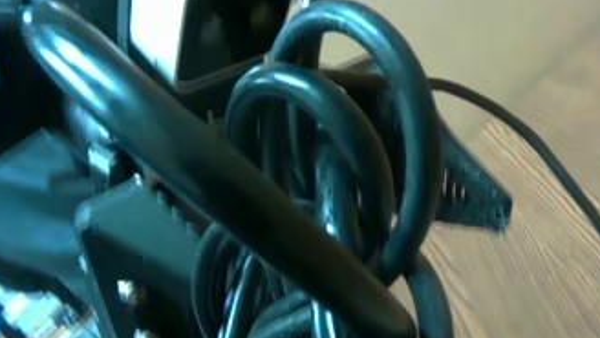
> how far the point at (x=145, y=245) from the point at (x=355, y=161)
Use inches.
3.7
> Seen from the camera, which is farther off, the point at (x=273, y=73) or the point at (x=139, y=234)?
point at (x=139, y=234)
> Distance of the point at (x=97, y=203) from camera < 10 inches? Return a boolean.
true
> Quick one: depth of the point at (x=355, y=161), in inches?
3.6
